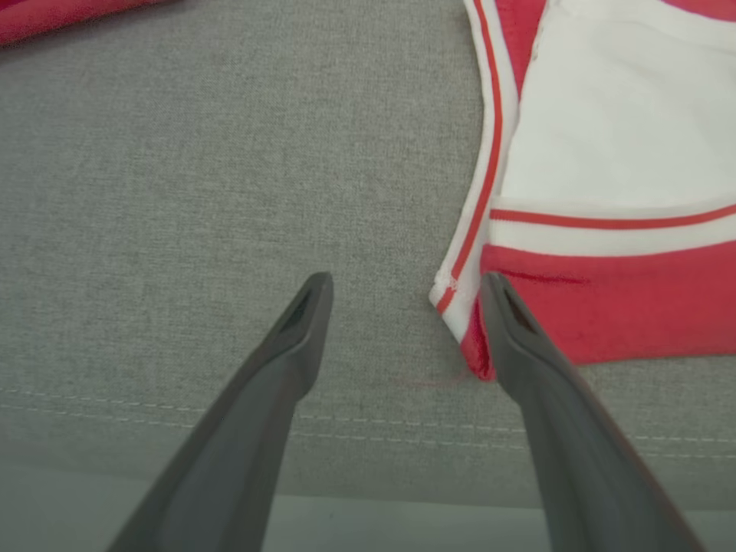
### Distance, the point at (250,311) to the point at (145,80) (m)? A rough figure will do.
roughly 0.12 m

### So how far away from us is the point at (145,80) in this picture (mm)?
Its depth is about 169 mm.

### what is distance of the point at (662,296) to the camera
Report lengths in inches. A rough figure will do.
5 in or so.

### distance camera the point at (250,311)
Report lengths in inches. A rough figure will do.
Depth: 6 in.

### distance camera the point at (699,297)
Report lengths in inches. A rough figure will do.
5 in, roughly.

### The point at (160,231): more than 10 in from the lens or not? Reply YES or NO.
NO

